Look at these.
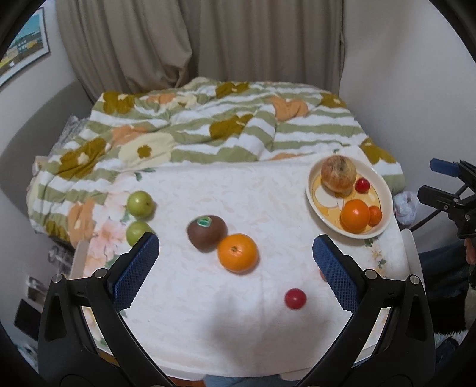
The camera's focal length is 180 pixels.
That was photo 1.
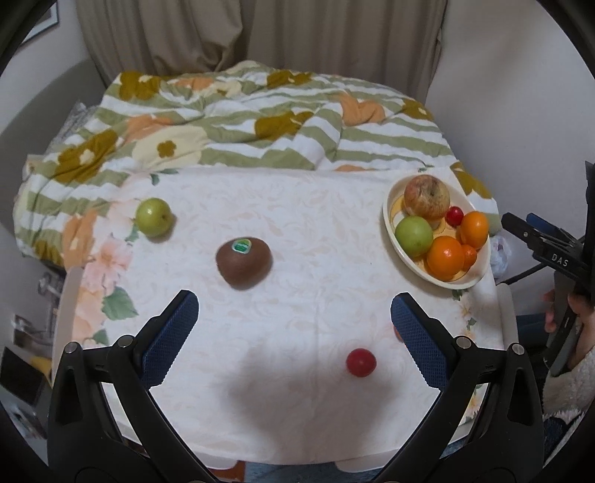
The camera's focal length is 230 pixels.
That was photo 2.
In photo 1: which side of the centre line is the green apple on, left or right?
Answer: left
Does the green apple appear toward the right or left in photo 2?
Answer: left
